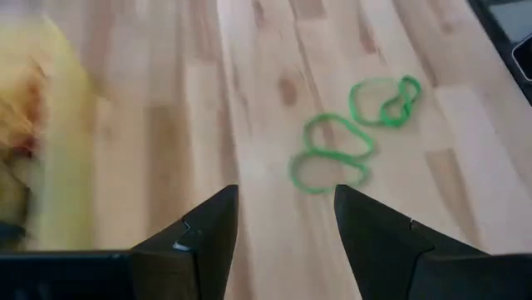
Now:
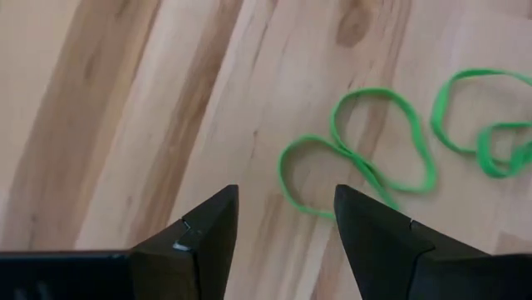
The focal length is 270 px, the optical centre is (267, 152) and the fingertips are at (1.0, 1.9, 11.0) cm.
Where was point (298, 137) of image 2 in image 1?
[292, 156]
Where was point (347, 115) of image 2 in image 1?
[311, 135]
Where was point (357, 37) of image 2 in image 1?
[295, 98]
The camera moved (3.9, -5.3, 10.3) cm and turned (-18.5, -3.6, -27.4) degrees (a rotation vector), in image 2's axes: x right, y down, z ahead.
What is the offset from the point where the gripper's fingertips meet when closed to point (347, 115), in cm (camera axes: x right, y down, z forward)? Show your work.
In image 1: (311, 135)
Lens distortion: small
Without the rotation = (311, 135) rotated by (18.5, 3.6, 27.4) degrees = (356, 74)
Disparity in y = 74 − 115 = -41 px
Pixels from centre = 74 − 152 = -78 px
Depth = (focal length × move down − pixels from centre × move ahead) ÷ disparity = (270 × (-5.3) − (-78) × 10.3) ÷ (-41) = (-1431 − (-803.4)) ÷ (-41) = -627.6 ÷ (-41) = 15.3 cm
Right of the camera = (x − centre x) × depth ÷ focal length = (347 − 267) × 15.3 ÷ 270 = 4.5 cm
Down from the camera = (y − centre y) × depth ÷ focal length = (115 − 152) × 15.3 ÷ 270 = -2.1 cm
From the fingertips = (right, down, depth) − fingertips = (4.5, -2.1, 15.3) − (1.0, 1.9, 11.0) = (3.5, -4.0, 4.3) cm
Would closing now pinch that exact spot? no
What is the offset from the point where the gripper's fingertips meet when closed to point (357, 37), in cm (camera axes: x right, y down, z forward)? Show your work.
In image 1: (295, 98)
Lens distortion: small, but the point shifts too little to triangulate reliably
Depth by eye ≈ 15.7 cm
Right of the camera = (x − centre x) × depth ÷ focal length = (357 − 267) × 15.7 ÷ 270 = 5.2 cm
Down from the camera = (y − centre y) × depth ÷ focal length = (37 − 152) × 15.7 ÷ 270 = -6.7 cm
From the fingertips = (right, down, depth) − fingertips = (5.2, -6.7, 15.7) − (1.0, 1.9, 11.0) = (4.2, -8.6, 4.7) cm
Would closing now pinch that exact spot? no
